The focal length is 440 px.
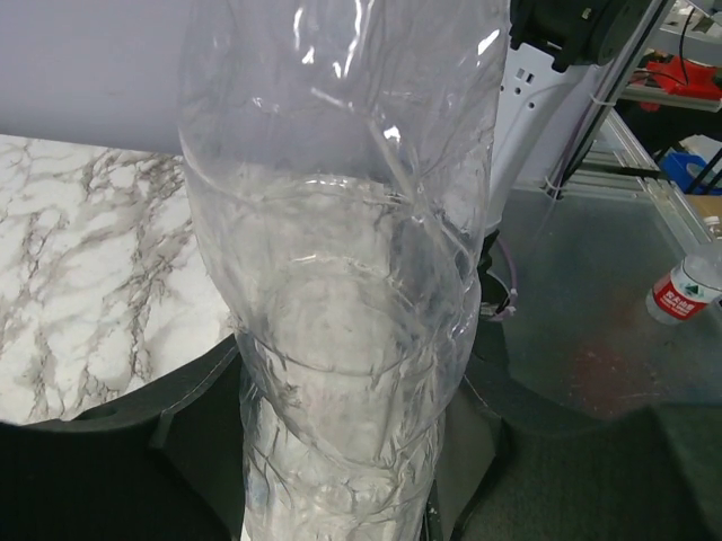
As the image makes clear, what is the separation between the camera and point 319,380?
0.100 metres

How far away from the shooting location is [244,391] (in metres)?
0.113

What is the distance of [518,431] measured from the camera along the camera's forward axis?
6.0cm

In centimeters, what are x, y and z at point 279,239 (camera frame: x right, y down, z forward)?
(-1.8, -0.8, 9.3)

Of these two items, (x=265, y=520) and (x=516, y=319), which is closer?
(x=265, y=520)

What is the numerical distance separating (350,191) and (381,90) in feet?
0.067

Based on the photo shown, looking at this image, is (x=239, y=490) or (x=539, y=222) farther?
(x=539, y=222)

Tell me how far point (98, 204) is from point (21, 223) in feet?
0.322

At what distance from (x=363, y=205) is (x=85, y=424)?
62 millimetres

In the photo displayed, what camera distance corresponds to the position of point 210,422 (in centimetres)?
9.1

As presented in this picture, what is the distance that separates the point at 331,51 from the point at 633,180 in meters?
1.007

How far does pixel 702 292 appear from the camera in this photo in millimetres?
610

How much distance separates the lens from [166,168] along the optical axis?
28.62 inches

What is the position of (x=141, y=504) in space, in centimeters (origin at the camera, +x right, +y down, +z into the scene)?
(-3.3, 3.4, 6.4)

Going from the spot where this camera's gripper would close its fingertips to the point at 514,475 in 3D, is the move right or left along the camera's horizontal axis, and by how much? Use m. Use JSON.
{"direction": "right", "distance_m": 0.026}

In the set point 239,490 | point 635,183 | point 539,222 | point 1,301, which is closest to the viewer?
point 239,490

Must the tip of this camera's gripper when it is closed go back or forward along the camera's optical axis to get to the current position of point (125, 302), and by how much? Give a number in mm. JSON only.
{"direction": "forward", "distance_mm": 402}

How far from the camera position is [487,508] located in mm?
69

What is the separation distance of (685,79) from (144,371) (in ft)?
4.781

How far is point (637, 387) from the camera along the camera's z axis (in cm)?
57.5

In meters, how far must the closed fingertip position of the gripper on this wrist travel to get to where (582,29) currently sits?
0.343

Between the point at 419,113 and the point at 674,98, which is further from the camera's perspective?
the point at 674,98

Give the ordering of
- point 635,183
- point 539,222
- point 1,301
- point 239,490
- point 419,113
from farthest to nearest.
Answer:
point 635,183, point 539,222, point 1,301, point 239,490, point 419,113

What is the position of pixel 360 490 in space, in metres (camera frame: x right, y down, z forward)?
(-0.001, 0.055, 0.112)

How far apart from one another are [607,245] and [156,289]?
0.718 meters

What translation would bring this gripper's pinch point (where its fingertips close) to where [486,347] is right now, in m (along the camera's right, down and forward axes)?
(0.167, 0.076, 0.433)

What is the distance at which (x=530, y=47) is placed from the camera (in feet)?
1.226
